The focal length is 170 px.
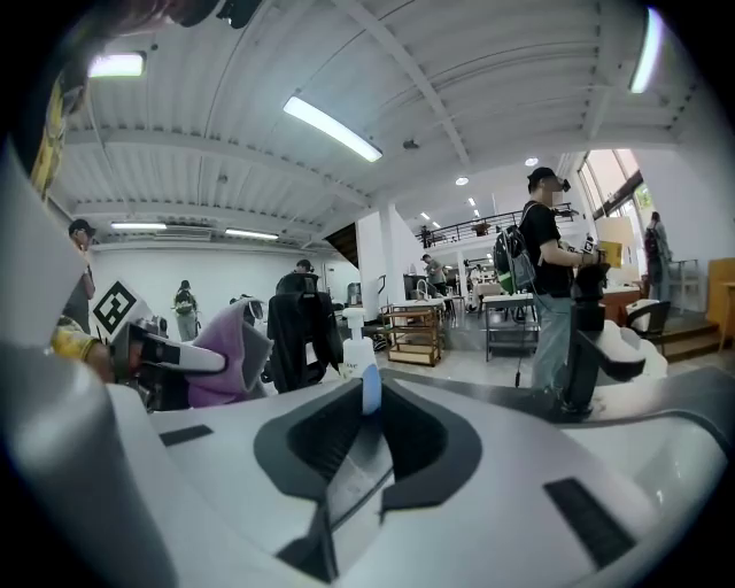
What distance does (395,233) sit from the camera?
299.1 centimetres

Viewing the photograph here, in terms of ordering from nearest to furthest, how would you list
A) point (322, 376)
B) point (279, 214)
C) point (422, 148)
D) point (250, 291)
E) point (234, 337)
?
point (234, 337)
point (322, 376)
point (422, 148)
point (279, 214)
point (250, 291)

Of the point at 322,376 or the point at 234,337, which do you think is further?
the point at 322,376

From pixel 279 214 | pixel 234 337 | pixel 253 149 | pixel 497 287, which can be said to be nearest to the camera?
pixel 234 337

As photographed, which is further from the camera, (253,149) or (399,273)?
(399,273)

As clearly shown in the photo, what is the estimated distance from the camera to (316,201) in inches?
120.40

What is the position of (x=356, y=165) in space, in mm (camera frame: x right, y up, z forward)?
(-227, 1959, 2269)

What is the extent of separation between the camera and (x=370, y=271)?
3806 mm

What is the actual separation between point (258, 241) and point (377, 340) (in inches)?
159.01

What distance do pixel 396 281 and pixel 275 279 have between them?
11.528 ft

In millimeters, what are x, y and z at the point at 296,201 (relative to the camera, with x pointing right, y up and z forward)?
(-1468, 1839, 3014)

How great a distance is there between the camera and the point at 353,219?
11.793 ft

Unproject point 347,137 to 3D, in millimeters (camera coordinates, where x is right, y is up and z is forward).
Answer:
(-248, 1625, 1410)

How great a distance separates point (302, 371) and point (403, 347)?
1.721 meters

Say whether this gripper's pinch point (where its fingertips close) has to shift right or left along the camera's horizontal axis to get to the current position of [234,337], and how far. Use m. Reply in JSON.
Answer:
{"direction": "left", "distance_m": 0.166}

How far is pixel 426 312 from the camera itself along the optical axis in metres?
2.038

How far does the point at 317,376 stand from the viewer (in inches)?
49.14

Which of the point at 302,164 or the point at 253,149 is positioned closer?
the point at 253,149

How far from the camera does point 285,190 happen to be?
8.467 ft

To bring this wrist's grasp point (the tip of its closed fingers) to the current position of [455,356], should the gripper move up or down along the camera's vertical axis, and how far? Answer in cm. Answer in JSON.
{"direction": "down", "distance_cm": 79.8}

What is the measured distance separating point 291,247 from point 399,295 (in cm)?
361.0

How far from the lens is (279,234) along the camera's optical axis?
3.807 m

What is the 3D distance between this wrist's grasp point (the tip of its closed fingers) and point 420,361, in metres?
2.232

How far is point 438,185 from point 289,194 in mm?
2574

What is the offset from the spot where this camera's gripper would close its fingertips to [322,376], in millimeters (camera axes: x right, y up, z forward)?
(-390, -600, 1183)

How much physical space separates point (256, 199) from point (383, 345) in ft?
11.577

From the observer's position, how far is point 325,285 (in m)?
5.518
